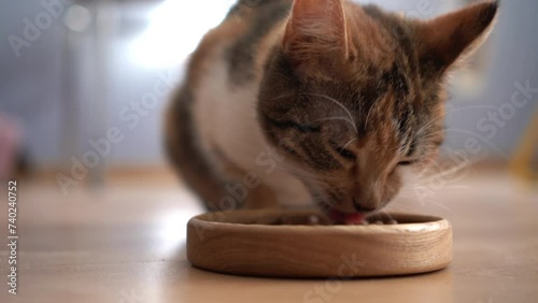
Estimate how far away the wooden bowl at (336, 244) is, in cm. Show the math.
Edge pixels: (186, 238), (453, 246)
Real size ≈ 13.2 cm
Size in the image = √((453 − 186)² + (246 − 238)²) = 267 px
Focal length ≈ 1000 px
Distance = focal length × real size / size in the image = 1000 × 13.2 / 267 = 49.4 cm
